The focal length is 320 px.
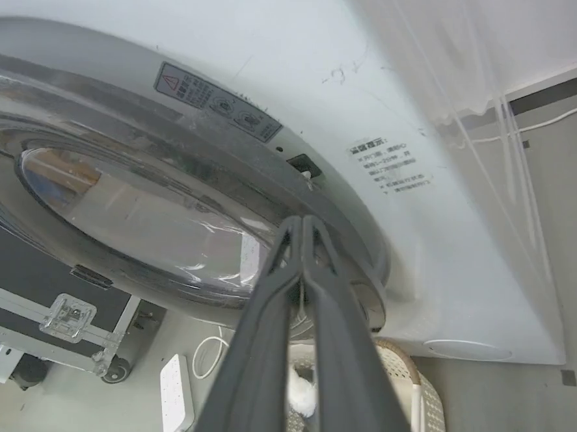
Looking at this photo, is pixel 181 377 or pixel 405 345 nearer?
pixel 405 345

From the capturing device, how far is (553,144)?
61.7 cm

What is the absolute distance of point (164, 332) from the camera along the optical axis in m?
1.208

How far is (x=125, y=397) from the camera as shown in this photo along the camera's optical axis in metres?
1.101

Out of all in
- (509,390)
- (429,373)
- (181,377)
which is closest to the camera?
(509,390)

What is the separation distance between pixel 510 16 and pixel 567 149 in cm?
27.6

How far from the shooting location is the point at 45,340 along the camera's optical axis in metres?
0.764

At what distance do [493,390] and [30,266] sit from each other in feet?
3.235

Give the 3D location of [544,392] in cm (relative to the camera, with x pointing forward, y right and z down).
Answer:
(43.2, 35.9, 24.9)

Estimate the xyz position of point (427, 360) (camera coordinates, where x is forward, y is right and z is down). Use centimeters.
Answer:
(55.9, 24.4, 25.3)

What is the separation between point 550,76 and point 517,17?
15.2 cm

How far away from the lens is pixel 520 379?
0.459m

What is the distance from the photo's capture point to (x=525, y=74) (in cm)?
61.1

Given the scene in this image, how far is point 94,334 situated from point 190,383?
30.5cm

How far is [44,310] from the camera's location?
2.534 ft

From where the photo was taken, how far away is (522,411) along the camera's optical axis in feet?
1.439

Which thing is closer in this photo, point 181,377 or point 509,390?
point 509,390

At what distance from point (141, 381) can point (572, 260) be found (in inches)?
48.94

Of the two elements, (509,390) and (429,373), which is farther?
(429,373)

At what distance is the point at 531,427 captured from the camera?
0.423 meters

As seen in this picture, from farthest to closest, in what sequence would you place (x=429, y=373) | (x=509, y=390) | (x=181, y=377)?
(x=181, y=377) > (x=429, y=373) > (x=509, y=390)

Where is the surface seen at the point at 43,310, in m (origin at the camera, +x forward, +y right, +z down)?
(0.771, -0.589, 0.227)

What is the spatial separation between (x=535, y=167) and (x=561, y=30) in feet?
0.812
